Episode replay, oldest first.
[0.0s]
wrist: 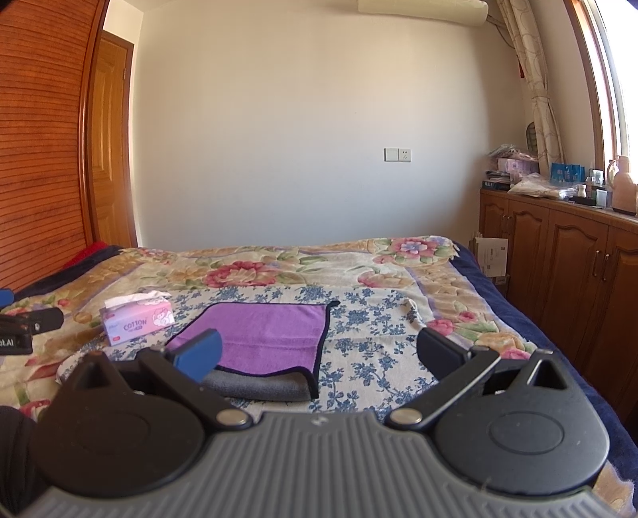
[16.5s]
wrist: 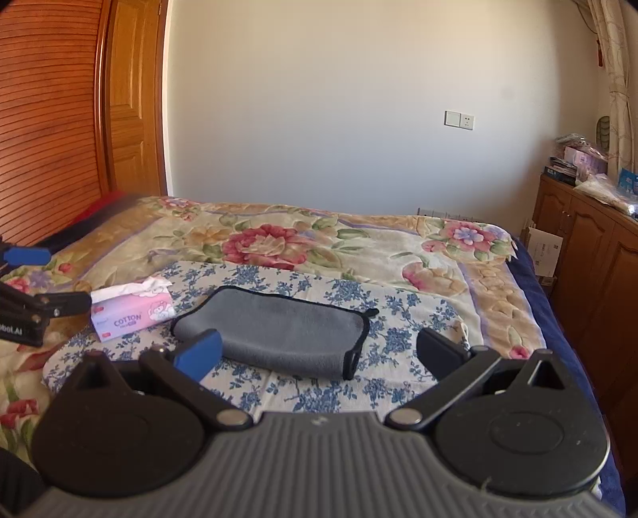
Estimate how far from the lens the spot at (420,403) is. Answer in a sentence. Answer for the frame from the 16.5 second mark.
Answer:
I'd say 6 cm.
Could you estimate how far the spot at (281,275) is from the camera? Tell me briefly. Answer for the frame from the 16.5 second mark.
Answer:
64 cm or so.
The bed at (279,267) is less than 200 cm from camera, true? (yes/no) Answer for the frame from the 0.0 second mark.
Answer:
yes
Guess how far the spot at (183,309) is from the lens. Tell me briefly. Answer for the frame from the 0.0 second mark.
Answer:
Roughly 65 cm from the viewpoint.
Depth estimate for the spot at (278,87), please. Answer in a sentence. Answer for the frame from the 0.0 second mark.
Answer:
It's roughly 165 cm from the lens.
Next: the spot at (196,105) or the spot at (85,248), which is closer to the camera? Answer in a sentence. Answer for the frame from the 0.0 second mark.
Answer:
The spot at (85,248) is closest.
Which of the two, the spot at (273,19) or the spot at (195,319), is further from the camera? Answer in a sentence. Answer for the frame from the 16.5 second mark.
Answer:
The spot at (273,19), it's more distant.
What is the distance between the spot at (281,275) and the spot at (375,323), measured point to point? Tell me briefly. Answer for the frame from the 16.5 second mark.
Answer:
About 24 cm apart.
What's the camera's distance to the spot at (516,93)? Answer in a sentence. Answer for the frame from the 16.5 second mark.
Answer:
I'd estimate 120 cm.
